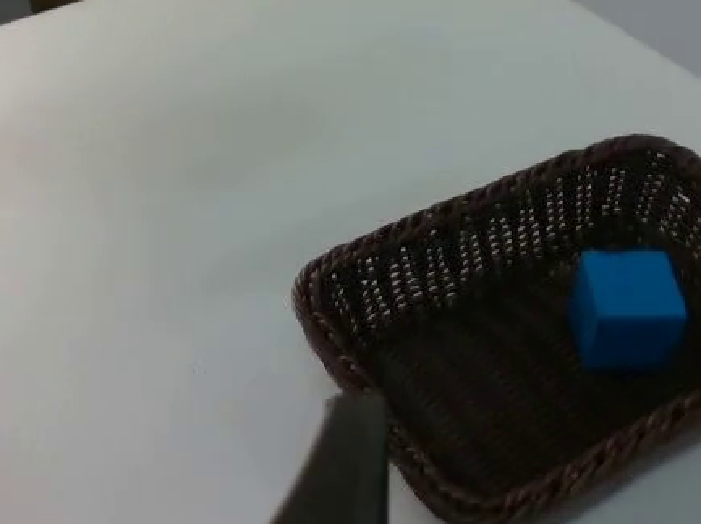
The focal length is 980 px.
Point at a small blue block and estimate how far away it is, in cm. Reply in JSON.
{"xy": [627, 300], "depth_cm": 55.7}
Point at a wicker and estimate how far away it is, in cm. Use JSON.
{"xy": [436, 312], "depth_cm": 61.8}
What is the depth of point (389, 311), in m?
0.60
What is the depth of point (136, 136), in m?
0.76
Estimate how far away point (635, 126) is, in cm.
78.5
